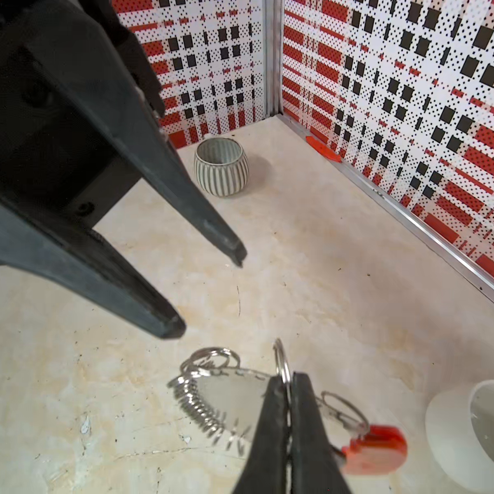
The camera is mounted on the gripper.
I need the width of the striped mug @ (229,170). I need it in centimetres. I'd say 9.5 cm.
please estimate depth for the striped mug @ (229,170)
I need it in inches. It's roughly 19.4 in from the lens.
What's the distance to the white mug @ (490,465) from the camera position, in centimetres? Its depth is about 24.4 cm.
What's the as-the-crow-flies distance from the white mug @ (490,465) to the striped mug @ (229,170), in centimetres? Roughly 48.4 cm.
